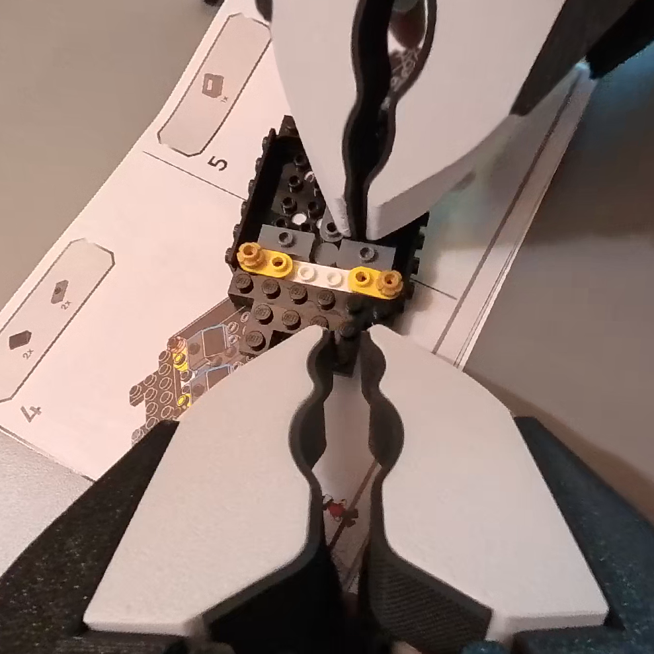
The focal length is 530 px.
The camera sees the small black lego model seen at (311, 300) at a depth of 6.0in.
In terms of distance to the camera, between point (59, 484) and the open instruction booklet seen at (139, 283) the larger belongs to the open instruction booklet seen at (139, 283).
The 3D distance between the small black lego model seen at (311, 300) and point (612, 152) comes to 4.3in.
